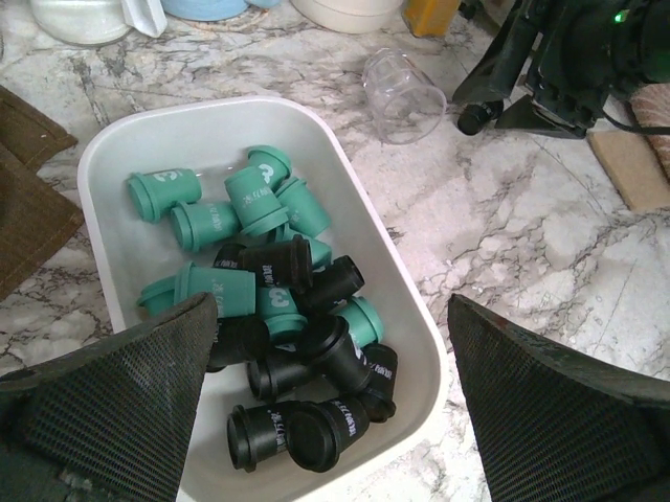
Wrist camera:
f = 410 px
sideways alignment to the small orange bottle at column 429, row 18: 11.0 cm right
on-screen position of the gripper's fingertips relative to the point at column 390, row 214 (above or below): below
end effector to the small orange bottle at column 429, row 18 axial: 39.7 cm
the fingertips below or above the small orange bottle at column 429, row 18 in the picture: below
